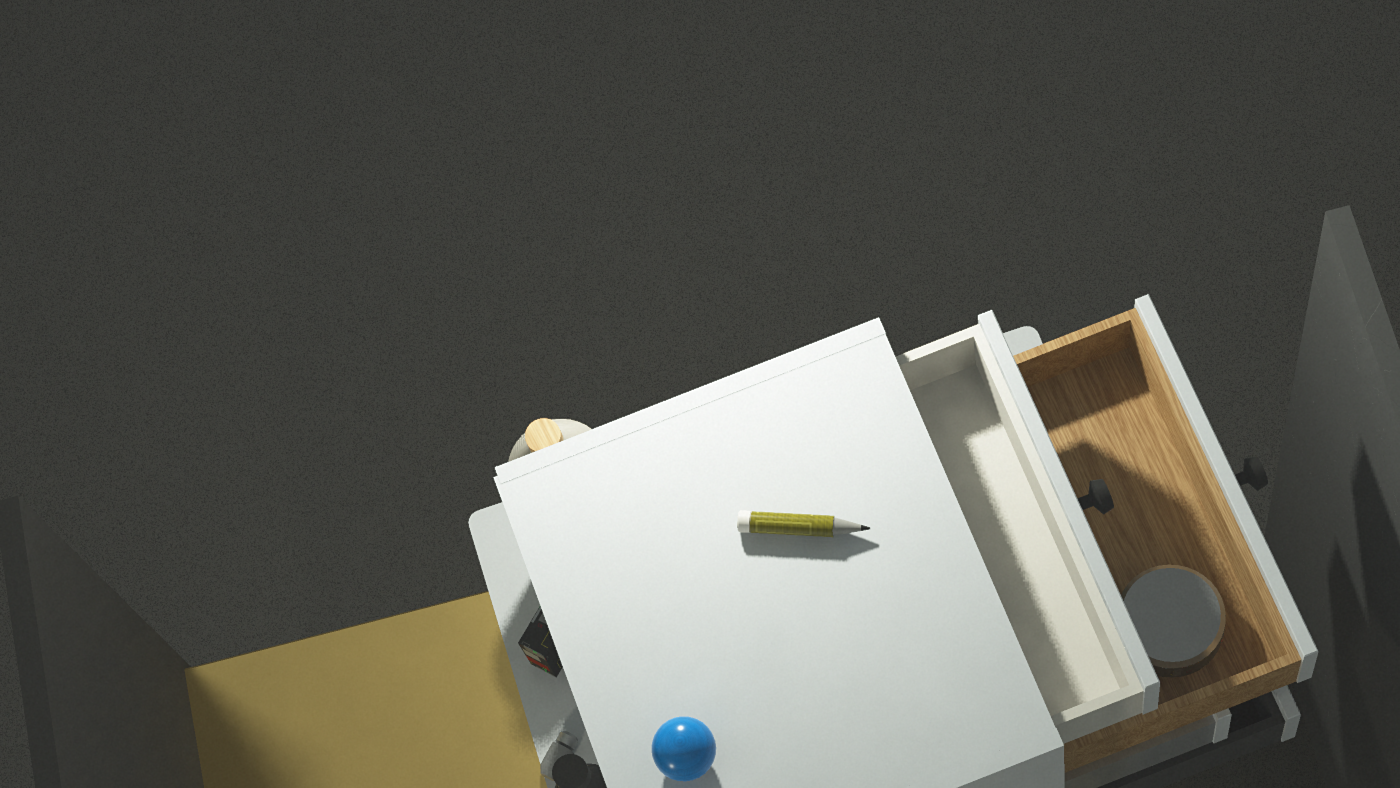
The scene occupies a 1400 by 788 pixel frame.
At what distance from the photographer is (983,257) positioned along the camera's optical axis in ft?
11.401

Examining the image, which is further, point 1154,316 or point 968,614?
point 1154,316

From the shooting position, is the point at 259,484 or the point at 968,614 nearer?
the point at 968,614

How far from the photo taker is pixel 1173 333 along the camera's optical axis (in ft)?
11.197

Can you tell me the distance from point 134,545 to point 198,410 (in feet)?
0.588

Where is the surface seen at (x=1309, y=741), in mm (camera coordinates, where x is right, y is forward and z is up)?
(664, 3224, -379)

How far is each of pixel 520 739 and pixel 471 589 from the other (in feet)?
2.357

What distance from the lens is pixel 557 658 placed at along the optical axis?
2687 mm

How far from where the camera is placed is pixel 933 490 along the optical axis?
87.78 inches

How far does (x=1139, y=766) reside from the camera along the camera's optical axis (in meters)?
2.402

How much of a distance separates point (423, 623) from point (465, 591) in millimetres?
655

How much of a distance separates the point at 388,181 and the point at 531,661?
1.055 metres

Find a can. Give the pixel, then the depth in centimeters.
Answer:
(1176, 618), 232.3 centimeters

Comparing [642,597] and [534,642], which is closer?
[642,597]

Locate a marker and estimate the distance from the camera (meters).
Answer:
(795, 524), 2.216 meters

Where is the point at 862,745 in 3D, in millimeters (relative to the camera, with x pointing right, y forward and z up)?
(119, 2165, -257)

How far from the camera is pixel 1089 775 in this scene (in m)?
2.367

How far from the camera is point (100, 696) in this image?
242.7 centimetres

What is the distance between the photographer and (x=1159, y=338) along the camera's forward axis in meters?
2.368
